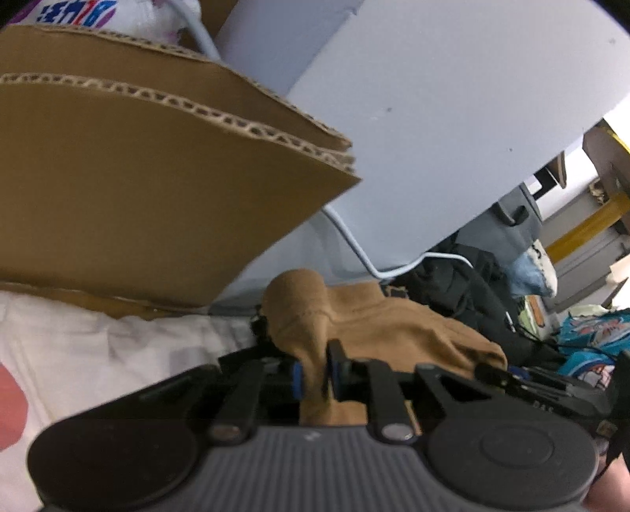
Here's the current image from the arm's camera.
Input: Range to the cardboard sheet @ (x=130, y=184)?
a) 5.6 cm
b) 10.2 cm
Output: b)
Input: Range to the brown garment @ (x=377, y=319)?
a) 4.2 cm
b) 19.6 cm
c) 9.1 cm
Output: b)
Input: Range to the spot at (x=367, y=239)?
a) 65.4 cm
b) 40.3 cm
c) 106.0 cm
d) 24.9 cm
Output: d)
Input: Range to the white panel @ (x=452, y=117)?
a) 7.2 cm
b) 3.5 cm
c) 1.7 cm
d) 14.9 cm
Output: d)
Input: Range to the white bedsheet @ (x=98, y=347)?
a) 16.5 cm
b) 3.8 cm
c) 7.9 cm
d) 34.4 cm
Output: a)
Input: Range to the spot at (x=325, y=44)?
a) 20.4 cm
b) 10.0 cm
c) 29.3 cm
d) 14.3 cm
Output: b)
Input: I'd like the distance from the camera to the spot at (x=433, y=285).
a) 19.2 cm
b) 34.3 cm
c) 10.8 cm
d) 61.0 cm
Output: b)
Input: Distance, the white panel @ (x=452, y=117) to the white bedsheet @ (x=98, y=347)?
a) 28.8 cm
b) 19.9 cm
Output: a)
